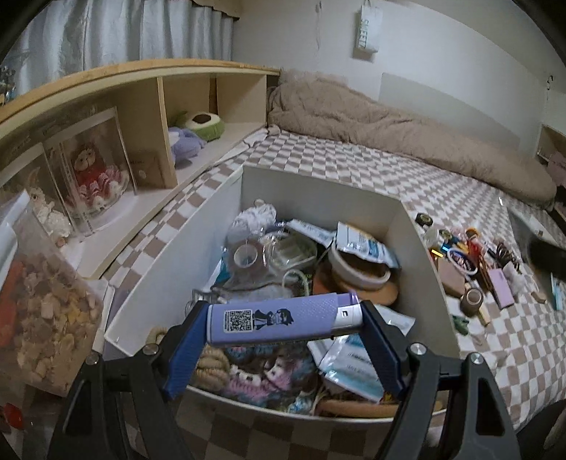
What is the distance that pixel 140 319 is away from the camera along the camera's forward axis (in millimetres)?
138

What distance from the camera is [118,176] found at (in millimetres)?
364

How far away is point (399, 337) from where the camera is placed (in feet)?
0.247

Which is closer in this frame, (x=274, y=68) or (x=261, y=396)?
(x=261, y=396)

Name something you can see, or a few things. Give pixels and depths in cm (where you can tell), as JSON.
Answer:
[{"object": "purple lighter", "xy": [280, 317], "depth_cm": 9.7}, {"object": "tape roll", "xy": [357, 269]}, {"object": "checked bed", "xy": [357, 176], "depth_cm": 65.2}, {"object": "wooden shelf", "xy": [145, 101], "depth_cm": 31.9}, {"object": "white box", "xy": [419, 250], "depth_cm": 23.7}]

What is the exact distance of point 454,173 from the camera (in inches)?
33.69

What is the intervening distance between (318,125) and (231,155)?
1.549 feet

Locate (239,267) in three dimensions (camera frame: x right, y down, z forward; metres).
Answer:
(-0.049, 0.042, 0.246)

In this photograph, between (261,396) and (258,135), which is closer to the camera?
(261,396)

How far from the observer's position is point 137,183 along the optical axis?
432mm

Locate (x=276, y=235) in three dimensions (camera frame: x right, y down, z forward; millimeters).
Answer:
(-9, 7, 310)

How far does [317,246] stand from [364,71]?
121.9cm

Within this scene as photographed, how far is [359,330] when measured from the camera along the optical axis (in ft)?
0.319

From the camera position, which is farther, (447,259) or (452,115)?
(452,115)

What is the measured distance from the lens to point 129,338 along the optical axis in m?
0.122

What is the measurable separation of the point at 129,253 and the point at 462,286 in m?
0.596

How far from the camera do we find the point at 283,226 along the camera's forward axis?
315 mm
